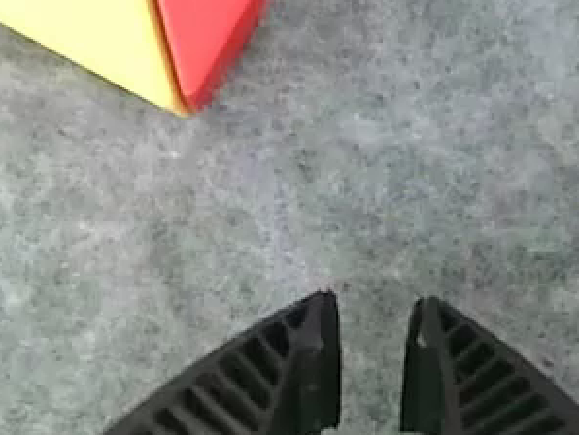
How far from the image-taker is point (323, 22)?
139 millimetres

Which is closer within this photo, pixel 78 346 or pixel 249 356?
pixel 249 356

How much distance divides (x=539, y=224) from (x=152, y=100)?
0.204 feet

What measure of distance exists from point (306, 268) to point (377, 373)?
0.064ft

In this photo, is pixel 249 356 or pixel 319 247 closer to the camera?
pixel 249 356

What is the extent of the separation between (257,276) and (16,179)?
0.042 metres

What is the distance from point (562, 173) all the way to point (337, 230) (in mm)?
36

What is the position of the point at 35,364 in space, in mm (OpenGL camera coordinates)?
(-39, -23, -143)

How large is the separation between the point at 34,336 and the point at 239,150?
0.141 feet

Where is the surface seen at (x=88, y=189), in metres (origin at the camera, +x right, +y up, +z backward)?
(-0.032, 0.005, -0.143)

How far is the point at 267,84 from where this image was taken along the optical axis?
140 mm

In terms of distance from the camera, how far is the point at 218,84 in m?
0.141

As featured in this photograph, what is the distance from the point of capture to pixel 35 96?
0.144 m

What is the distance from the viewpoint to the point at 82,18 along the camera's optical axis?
0.143 m

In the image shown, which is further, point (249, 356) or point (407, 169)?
point (407, 169)

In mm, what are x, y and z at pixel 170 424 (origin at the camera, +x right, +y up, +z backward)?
(-13, -23, -102)

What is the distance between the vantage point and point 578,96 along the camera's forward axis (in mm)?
132

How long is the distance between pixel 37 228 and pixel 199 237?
0.026 metres

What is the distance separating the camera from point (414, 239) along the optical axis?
0.442 feet

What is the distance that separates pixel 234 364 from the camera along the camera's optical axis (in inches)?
4.38

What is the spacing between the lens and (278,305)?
5.42 inches
